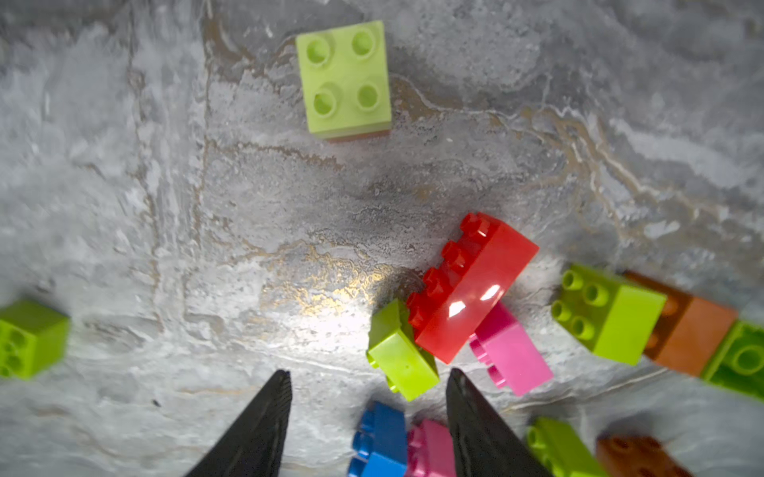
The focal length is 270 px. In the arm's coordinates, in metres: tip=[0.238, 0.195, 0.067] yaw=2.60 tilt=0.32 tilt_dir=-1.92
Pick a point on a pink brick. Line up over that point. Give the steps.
Pink brick: at (513, 355)
Spot straight below the gripper: (376, 337)
Error right in the image ≈ 0.062 m
Error up in the image ≈ -0.005 m
Image right, in the arm's axes = (cos(yaw), sin(yaw)) = (cos(2.60), sin(2.60)) = (-0.857, 0.516)
Image up, in the arm's axes = (-sin(yaw), cos(yaw)) = (-0.516, -0.857)
Move = error right · image right + error up · image up = 0.062 · (-0.857, 0.516) + (-0.005) · (-0.516, -0.857) = (-0.051, 0.036) m
New position = tip + move = (0.238, 0.195) + (-0.051, 0.036) = (0.187, 0.231) m
Length of the move = √((-0.051)² + 0.036²) = 0.062 m
Lined up before moving (within 0.02 m)? 0.062 ≥ 0.02, so no
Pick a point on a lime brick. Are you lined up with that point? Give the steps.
Lime brick: at (402, 355)
Spot straight below the gripper: (376, 337)
Error right in the image ≈ 0.012 m
Error up in the image ≈ -0.007 m
Image right, in the arm's axes = (cos(yaw), sin(yaw)) = (cos(2.60), sin(2.60)) = (-0.857, 0.516)
Image up, in the arm's axes = (-sin(yaw), cos(yaw)) = (-0.516, -0.857)
Move = error right · image right + error up · image up = 0.012 · (-0.857, 0.516) + (-0.007) · (-0.516, -0.857) = (-0.007, 0.012) m
New position = tip + move = (0.238, 0.195) + (-0.007, 0.012) = (0.231, 0.207) m
Length of the move = √((-0.007)² + 0.012²) = 0.014 m
Lined up (within 0.02 m)? 0.014 < 0.02, so yes
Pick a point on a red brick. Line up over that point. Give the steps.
Red brick: at (467, 297)
Spot straight below the gripper: (376, 337)
Error right in the image ≈ 0.040 m
Error up in the image ≈ 0.021 m
Image right, in the arm's axes = (cos(yaw), sin(yaw)) = (cos(2.60), sin(2.60)) = (-0.857, 0.516)
Image up, in the arm's axes = (-sin(yaw), cos(yaw)) = (-0.516, -0.857)
Move = error right · image right + error up · image up = 0.040 · (-0.857, 0.516) + 0.021 · (-0.516, -0.857) = (-0.045, 0.003) m
New position = tip + move = (0.238, 0.195) + (-0.045, 0.003) = (0.193, 0.198) m
Length of the move = √((-0.045)² + 0.003²) = 0.045 m
Lined up before moving (within 0.02 m)? 0.045 ≥ 0.02, so no
